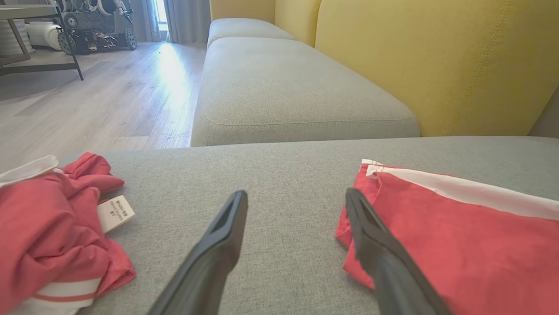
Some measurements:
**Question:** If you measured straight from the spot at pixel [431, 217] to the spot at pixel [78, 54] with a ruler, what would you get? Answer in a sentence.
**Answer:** The direct distance between the spot at pixel [431, 217] and the spot at pixel [78, 54] works out to 333.3 cm.

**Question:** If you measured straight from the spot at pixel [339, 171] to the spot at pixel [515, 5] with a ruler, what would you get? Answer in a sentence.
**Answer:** The direct distance between the spot at pixel [339, 171] and the spot at pixel [515, 5] works out to 54.1 cm.

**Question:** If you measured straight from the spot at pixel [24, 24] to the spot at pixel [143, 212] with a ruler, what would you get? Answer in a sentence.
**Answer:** The direct distance between the spot at pixel [24, 24] and the spot at pixel [143, 212] works out to 354.1 cm.

